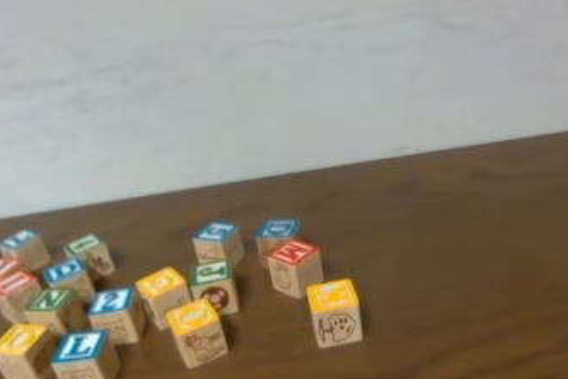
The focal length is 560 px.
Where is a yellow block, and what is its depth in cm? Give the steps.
Location: (333, 296)
Edge pixels: (309, 300), (354, 292)
Span in the image = sqrt((354 - 309)**2 + (300 - 292)**2) = 46 px
Real span ~ 3.0 cm
Distance from the camera = focal length * real span / span in the image = 560 * 3.0 / 46 = 36.5 cm
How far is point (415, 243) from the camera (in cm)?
45.4
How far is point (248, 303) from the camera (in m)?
0.42
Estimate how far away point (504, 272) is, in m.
0.40
